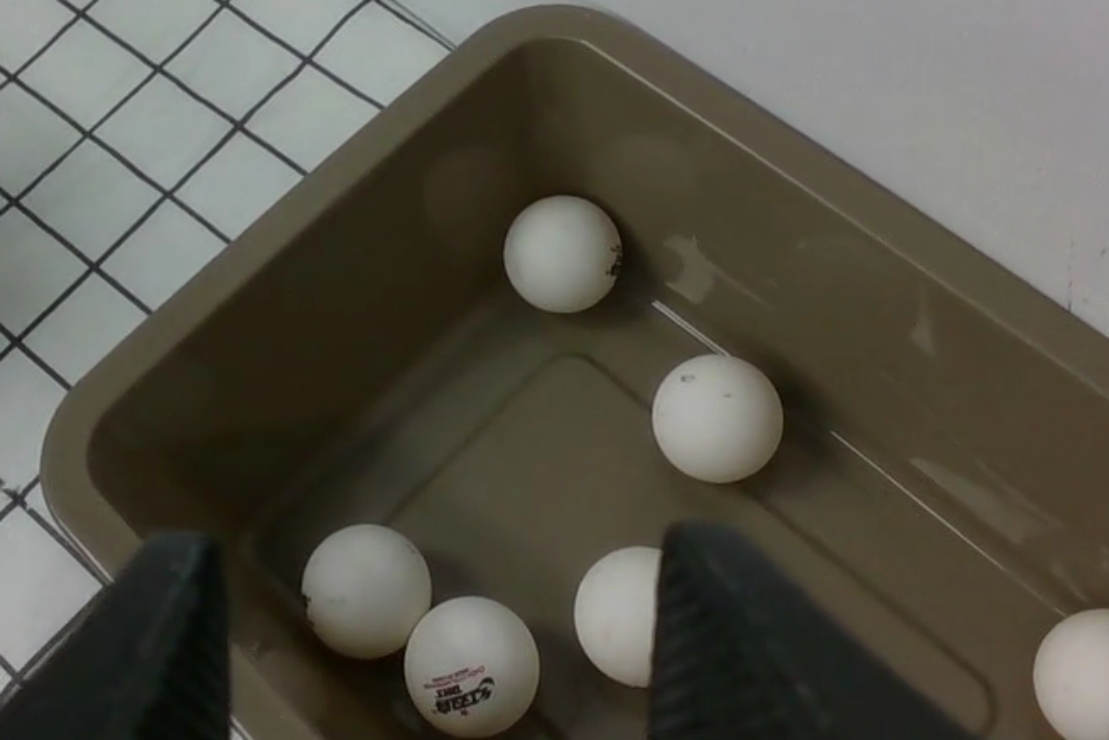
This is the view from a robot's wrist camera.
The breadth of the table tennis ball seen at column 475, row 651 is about 3.9 centimeters.
